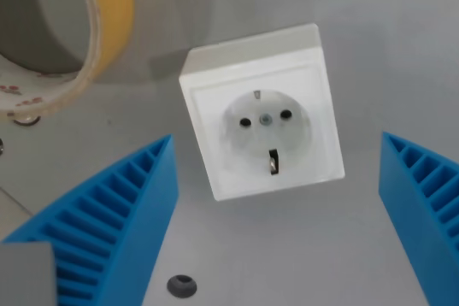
(1) Does moving the tape roll a short way to the right in the image take it farther from the white socket?
Solution: no
(2) If a vertical line is drawn on the image halfway between the tape roll and the white socket, is the tape roll to its right or left?
Solution: left
